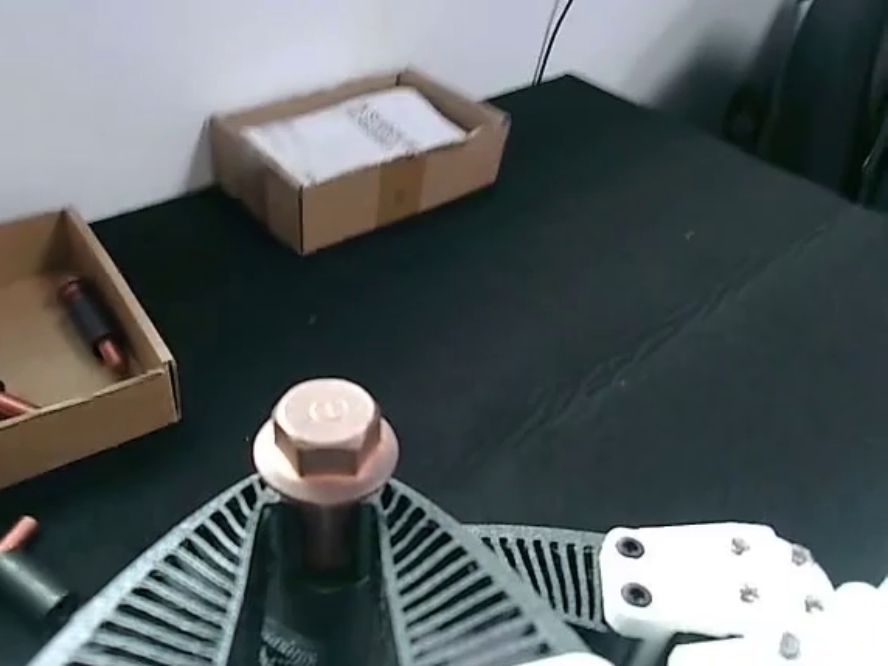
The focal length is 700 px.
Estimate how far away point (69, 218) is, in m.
0.453
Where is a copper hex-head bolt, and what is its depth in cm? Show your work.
Location: (326, 446)
Edges: (282, 494), (393, 432)
Size in pixels = sqrt((393 - 282)^2 + (494 - 432)^2) = 127 px
Physical size: about 2.1 cm
Depth = focal length * physical size / size in pixels = 700 * 2.1 / 127 = 11.6 cm
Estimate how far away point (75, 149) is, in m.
0.503
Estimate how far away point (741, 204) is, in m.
0.583
